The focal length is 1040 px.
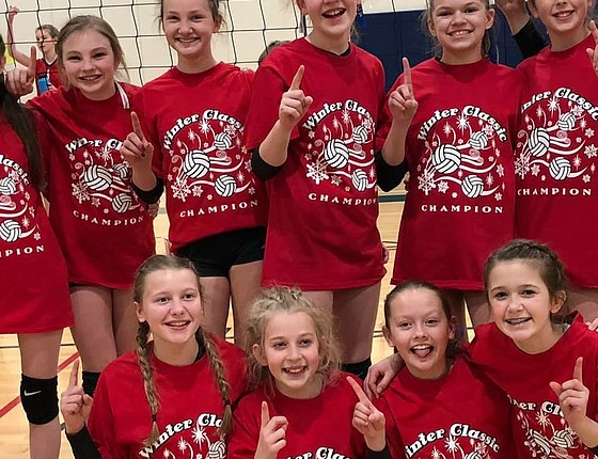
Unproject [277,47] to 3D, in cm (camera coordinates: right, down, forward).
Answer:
(-6, -53, 304)

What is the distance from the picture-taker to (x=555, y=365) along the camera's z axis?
2.52m

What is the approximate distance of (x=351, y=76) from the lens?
2905 millimetres

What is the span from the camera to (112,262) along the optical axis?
3178mm

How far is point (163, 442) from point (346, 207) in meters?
0.80

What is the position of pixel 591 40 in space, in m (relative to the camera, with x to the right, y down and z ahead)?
(0.80, -0.52, 2.83)

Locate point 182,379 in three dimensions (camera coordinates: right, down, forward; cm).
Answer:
(-30, 39, 269)

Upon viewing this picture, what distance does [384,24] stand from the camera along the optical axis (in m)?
11.4

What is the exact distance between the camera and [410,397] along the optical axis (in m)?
2.62

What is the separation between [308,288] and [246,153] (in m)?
0.43

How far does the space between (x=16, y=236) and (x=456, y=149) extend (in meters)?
1.28

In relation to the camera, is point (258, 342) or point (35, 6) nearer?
point (258, 342)

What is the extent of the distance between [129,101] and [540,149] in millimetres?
1223

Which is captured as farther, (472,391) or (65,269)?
(65,269)

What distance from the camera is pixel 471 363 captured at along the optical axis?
265cm

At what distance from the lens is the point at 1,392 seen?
16.6 ft

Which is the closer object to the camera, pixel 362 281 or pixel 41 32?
pixel 362 281

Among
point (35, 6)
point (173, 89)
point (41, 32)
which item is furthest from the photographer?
point (35, 6)

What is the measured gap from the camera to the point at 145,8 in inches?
488

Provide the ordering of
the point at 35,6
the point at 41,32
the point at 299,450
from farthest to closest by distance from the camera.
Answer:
the point at 35,6, the point at 41,32, the point at 299,450

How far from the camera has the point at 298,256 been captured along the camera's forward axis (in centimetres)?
286

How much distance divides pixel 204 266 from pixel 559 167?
104 cm

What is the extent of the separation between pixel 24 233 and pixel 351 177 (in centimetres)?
97
